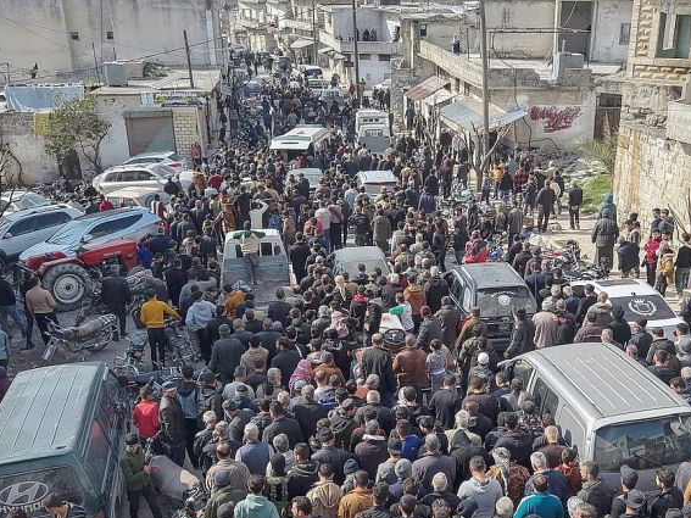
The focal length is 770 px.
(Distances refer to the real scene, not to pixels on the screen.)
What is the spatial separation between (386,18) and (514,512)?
138ft

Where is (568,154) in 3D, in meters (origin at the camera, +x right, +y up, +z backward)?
(7.82, 3.67, -26.60)

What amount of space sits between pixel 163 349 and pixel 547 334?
20.1 feet

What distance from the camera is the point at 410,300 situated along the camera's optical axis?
1192cm

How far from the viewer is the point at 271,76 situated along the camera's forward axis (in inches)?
2277

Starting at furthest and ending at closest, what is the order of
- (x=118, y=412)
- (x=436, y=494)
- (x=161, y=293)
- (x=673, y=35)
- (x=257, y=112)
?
(x=257, y=112)
(x=673, y=35)
(x=161, y=293)
(x=118, y=412)
(x=436, y=494)

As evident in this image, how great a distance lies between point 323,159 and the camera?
25135 millimetres

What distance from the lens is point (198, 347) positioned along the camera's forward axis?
43.0 feet

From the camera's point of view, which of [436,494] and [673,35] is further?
[673,35]

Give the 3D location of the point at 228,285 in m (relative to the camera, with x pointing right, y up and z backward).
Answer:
(-1.93, -0.45, -12.99)

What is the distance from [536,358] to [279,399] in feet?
9.65

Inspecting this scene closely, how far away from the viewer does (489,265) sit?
502 inches

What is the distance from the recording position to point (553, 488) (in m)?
6.87

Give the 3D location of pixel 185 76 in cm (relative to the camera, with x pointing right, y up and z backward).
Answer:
(-740, 852, -3681)

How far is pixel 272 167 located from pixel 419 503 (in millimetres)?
16558

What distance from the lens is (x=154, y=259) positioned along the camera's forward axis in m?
14.7

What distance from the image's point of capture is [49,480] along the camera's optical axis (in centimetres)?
720

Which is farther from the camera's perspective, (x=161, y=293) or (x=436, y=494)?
(x=161, y=293)

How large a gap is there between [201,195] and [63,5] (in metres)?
24.8

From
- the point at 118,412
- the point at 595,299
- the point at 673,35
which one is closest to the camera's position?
the point at 118,412

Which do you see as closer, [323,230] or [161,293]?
[161,293]

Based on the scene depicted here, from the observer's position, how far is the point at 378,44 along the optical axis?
1767 inches

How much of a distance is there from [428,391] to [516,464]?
3250mm
